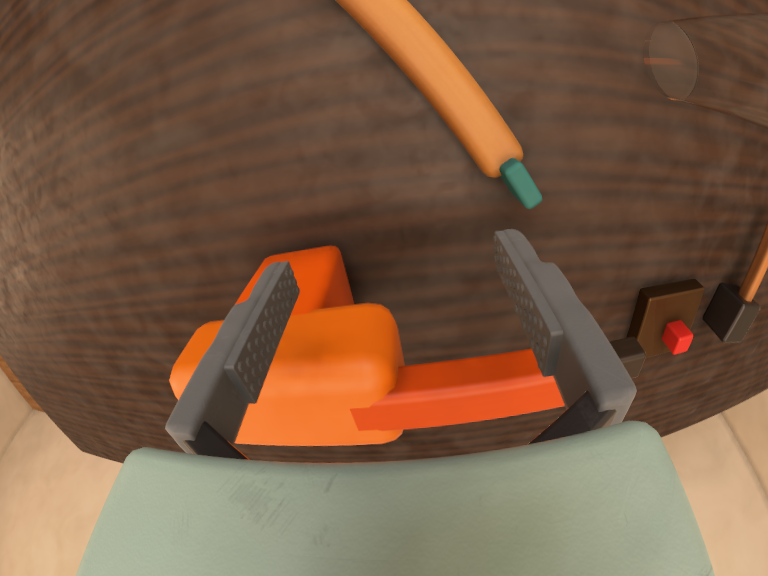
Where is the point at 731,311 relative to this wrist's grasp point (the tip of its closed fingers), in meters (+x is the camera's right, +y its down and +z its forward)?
(0.403, 0.037, 0.123)

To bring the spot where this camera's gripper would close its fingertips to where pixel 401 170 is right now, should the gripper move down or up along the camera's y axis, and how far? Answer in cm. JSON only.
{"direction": "up", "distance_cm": 7.7}

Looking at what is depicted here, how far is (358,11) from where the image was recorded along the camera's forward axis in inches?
6.66

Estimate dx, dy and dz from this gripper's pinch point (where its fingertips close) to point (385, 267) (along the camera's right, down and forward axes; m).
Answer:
(-0.002, -0.007, 0.158)

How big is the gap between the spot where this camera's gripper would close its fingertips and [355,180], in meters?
0.140

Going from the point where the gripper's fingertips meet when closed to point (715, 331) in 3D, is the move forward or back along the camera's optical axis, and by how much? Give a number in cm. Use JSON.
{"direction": "forward", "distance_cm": 14.7}

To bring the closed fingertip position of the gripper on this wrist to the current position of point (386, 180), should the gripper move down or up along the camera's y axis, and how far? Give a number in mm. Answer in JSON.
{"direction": "up", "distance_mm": 71}

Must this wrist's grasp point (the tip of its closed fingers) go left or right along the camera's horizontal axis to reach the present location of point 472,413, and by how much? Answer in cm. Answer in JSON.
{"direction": "right", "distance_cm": 4.2}

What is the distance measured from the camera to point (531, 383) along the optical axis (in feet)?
0.501

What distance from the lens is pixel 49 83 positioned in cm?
18.6

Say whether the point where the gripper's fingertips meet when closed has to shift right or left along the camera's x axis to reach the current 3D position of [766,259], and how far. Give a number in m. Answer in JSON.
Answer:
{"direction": "right", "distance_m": 0.427}

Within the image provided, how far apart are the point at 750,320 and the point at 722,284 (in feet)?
0.202

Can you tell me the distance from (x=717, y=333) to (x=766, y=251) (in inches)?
4.65

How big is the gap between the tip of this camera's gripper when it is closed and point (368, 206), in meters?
0.140

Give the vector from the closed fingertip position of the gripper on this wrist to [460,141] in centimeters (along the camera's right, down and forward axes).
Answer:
(5.0, -9.2, 8.7)

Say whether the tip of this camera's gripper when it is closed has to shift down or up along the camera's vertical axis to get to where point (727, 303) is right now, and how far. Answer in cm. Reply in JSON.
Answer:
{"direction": "down", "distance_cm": 2.8}

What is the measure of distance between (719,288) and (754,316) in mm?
64

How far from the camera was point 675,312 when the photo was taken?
11.06 inches

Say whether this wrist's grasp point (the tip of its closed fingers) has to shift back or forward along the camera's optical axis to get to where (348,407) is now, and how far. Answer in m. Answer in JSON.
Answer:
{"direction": "forward", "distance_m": 0.029}

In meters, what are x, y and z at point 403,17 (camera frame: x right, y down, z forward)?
(0.012, -0.169, 0.170)
